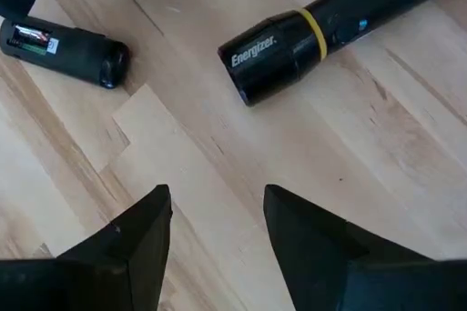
Operator: How far apart are the fingertips and the black Energizer flashlight at (x=272, y=55)?
Robot: 4.4 inches.
